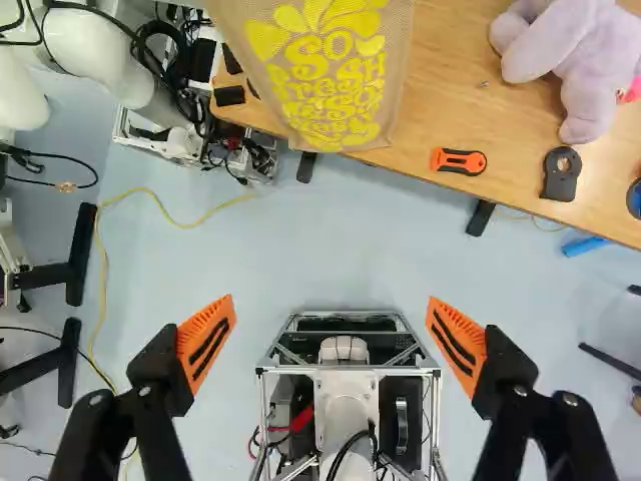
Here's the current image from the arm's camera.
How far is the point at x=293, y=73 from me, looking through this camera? 29.8cm
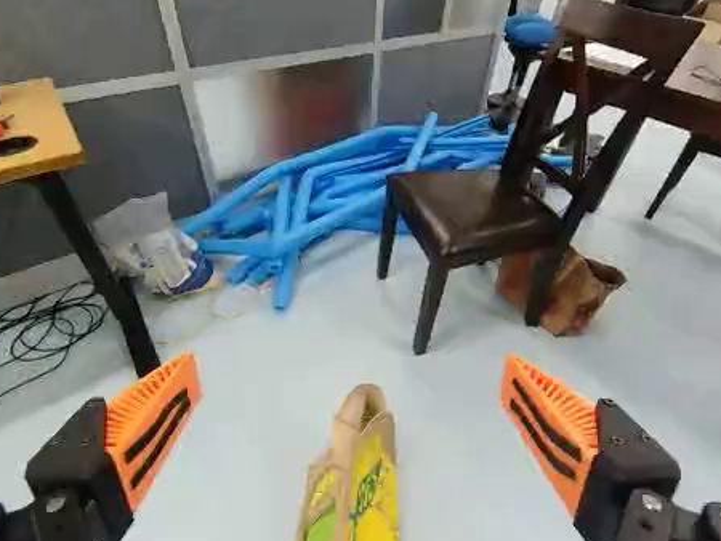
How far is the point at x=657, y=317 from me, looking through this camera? 142.6cm
